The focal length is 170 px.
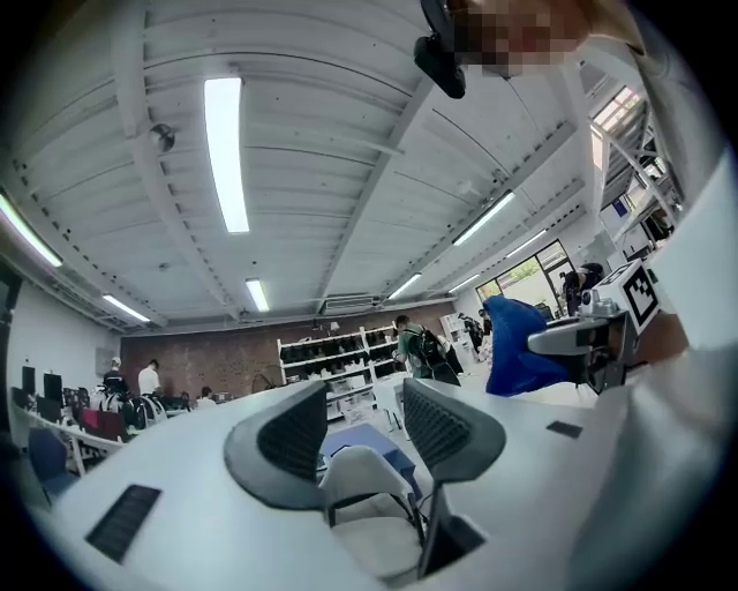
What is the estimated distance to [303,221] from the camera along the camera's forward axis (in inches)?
77.89

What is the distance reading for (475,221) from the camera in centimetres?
214.0

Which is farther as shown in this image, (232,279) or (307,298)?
(307,298)

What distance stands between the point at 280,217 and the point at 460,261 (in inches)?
171.38

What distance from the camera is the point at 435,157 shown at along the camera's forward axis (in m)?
1.512

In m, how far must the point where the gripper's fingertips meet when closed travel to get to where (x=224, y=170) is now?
1.430

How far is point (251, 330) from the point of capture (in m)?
3.893

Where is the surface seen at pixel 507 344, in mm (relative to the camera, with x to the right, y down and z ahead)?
(166, 58, 164)

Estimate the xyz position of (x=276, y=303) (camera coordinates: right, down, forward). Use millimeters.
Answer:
(-2179, 206, 4007)

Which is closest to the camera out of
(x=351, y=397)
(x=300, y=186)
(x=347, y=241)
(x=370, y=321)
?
(x=300, y=186)

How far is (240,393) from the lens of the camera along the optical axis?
317.7 centimetres

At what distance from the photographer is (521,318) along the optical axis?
167 millimetres

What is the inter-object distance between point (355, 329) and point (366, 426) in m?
3.635

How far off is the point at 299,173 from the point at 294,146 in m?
0.282

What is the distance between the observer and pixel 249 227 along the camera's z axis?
1319 mm

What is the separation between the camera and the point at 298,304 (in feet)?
13.978

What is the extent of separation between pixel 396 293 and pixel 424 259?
114.8 centimetres

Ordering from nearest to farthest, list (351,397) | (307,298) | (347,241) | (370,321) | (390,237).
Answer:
(347,241), (390,237), (351,397), (307,298), (370,321)

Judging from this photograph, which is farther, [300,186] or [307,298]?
[307,298]

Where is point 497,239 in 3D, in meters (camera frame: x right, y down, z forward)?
(3.274, -1.361, 3.568)

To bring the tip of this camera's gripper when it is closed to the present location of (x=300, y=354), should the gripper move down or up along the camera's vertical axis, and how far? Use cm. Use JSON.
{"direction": "down", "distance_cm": 128.8}

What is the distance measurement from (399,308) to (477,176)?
4344 millimetres

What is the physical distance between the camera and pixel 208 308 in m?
3.189

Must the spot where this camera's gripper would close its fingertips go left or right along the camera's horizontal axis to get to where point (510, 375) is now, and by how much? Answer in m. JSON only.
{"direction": "right", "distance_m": 0.158}

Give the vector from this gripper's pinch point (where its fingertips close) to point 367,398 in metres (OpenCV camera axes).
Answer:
(0.053, 2.408, 3.629)

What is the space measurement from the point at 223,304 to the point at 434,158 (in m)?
4.056

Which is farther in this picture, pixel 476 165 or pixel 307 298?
pixel 307 298
